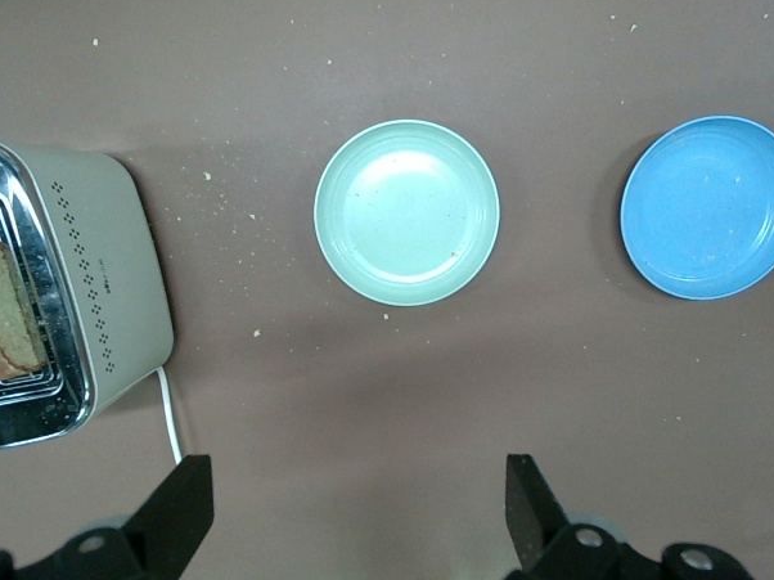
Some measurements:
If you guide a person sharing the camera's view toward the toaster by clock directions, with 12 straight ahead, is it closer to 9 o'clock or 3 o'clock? 9 o'clock.
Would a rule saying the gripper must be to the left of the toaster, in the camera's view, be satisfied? No.
